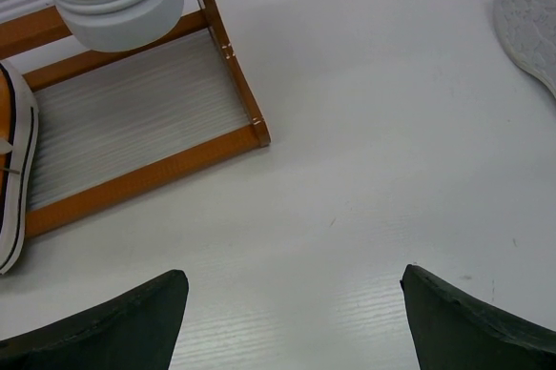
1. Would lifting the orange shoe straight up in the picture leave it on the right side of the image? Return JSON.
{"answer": "no"}
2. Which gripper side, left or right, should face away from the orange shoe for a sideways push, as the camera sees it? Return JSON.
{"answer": "right"}
